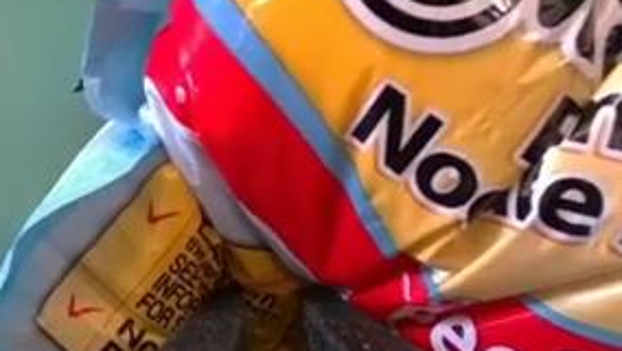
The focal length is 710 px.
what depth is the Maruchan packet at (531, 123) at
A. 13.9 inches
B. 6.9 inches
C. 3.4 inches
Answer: C
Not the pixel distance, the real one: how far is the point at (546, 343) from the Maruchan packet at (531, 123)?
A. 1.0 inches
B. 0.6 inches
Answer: A
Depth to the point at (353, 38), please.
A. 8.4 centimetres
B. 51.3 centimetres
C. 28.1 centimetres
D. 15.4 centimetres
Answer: A
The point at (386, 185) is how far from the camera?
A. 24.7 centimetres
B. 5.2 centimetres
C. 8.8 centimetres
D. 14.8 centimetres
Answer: C
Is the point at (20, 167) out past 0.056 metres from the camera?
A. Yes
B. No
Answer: A
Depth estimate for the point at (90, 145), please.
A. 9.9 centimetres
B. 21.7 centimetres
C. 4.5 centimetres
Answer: A
